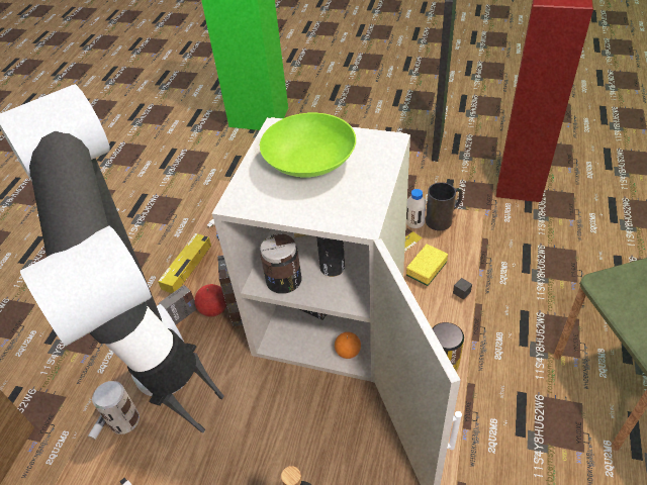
Would you say point (486, 371) or point (351, 361) is farther from the camera?
[A] point (351, 361)
[B] point (486, 371)
Answer:
B
What's the camera's distance to the bottle at (416, 209)?
[A] 1.09 metres
[B] 1.64 metres
Answer:
B
Kindly provide the distance between the mug at (441, 209) and the bottle at (416, 209).
[A] 0.02 metres
[B] 0.04 metres
[C] 0.07 metres
Answer:
C
the depth at the mug at (441, 209)?
[A] 0.31 metres
[B] 0.93 metres
[C] 0.53 metres
[D] 1.62 metres
Answer:
D
Tell me whether point (225, 399) is closer to the camera than the box at (185, 263).
[A] No
[B] Yes
Answer:
B
Give me the difference in range between point (558, 371) and point (193, 308), the first being farther.
[A] 0.36 metres
[B] 0.76 metres
Answer:
B
For point (406, 432) and point (13, 370), which is farther from the camera?
[A] point (13, 370)
[B] point (406, 432)
Answer:
A
